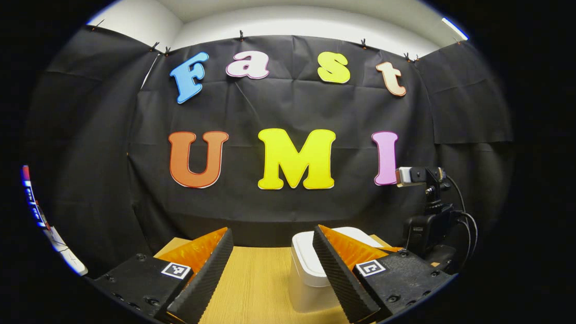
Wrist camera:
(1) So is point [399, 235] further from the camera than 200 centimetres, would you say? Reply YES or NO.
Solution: NO
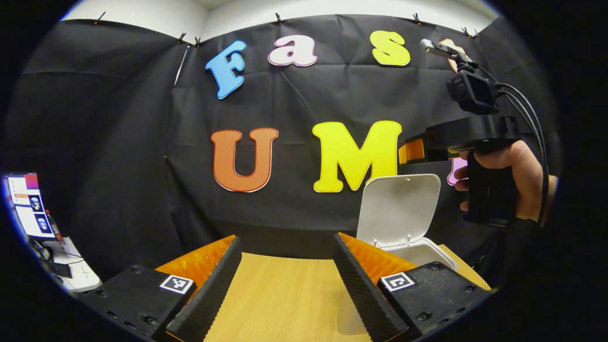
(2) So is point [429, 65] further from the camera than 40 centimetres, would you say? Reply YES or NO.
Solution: YES
